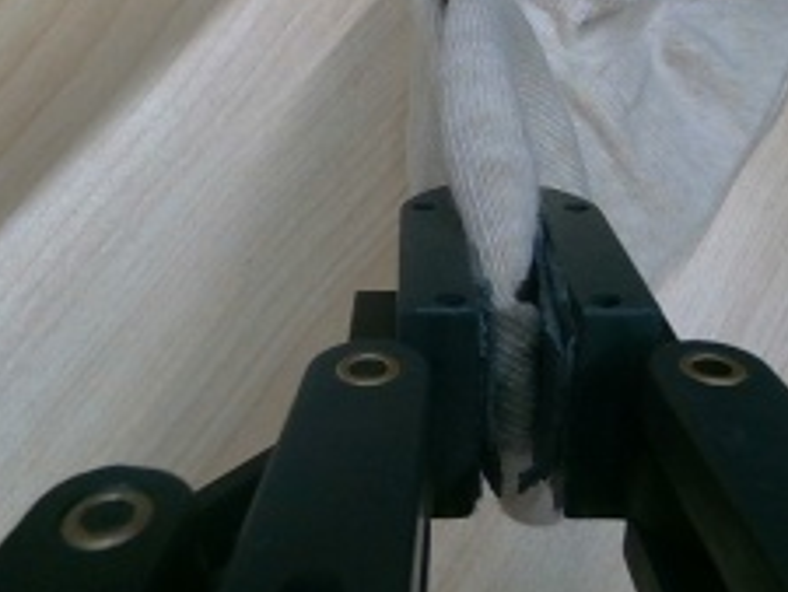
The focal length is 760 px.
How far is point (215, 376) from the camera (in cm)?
15.0
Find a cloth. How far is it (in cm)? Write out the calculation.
Pixel: (614, 22)
Edges: (416, 78), (698, 234)
Size in the image = √((698 − 416)² + (234 − 78)²) = 322 px
Real size ≈ 7.3 cm
Distance from the camera = focal length × real size ÷ size in the image = 760 × 7.3 ÷ 322 = 17.2 cm
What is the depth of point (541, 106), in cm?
16.2
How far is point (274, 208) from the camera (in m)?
0.161
